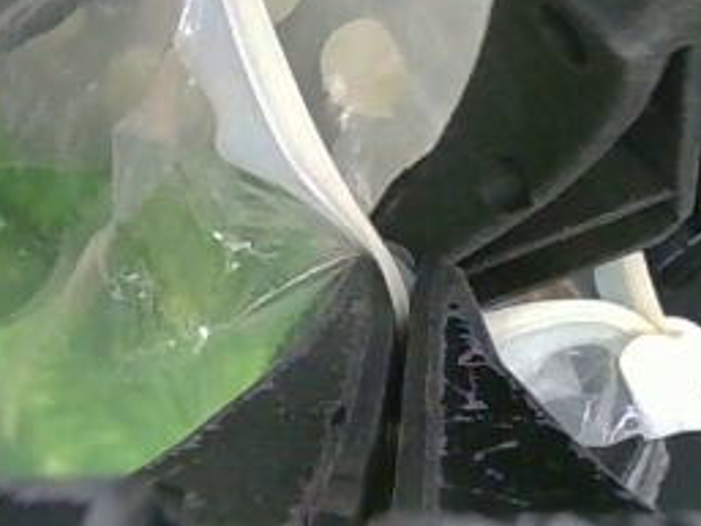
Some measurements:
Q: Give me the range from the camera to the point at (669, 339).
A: The camera is 19.8 centimetres from the point at (669, 339).
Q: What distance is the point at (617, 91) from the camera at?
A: Somewhere near 11.9 centimetres.
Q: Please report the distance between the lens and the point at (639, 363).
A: It's 19.4 centimetres away.
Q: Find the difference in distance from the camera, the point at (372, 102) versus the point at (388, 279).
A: The point at (372, 102) is 22.3 centimetres farther back.
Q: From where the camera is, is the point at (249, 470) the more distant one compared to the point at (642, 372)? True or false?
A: false
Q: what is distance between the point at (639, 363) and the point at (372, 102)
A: About 18.0 centimetres.
